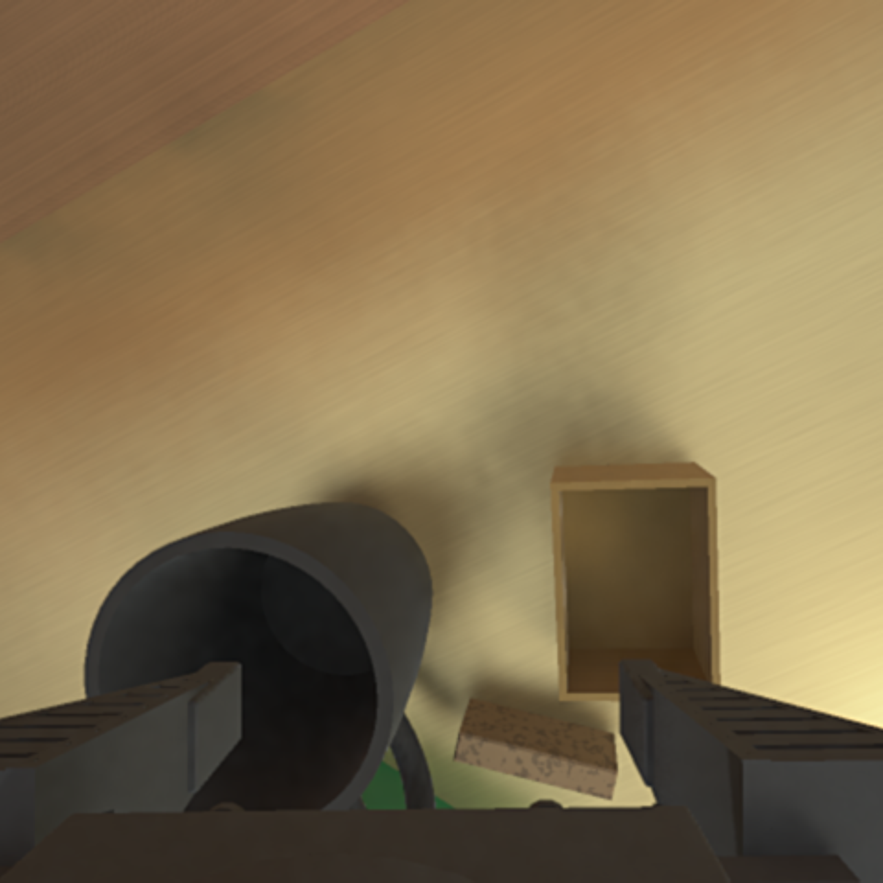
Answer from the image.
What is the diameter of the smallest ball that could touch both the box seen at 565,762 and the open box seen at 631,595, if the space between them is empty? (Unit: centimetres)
2.5 cm
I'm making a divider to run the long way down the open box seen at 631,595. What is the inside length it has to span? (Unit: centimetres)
6.4 cm
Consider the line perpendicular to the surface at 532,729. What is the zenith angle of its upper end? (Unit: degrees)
90 deg
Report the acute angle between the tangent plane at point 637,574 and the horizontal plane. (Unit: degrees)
0 deg
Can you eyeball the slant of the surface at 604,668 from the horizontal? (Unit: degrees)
90 deg
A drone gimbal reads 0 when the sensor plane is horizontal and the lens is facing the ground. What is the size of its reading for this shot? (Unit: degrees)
12 deg
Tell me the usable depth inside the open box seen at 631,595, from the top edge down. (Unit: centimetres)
3.7 cm
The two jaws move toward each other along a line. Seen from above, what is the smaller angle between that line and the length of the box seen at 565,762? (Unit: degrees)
11 deg
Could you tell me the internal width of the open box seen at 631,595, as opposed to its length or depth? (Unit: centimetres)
4.4 cm
